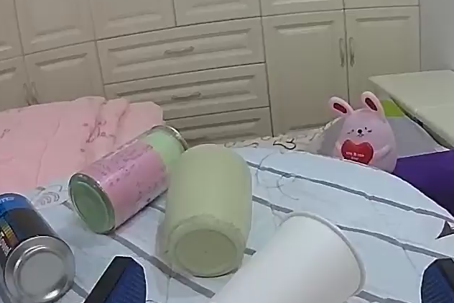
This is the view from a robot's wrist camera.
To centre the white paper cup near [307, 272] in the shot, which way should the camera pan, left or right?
right
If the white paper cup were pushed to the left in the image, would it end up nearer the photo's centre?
yes
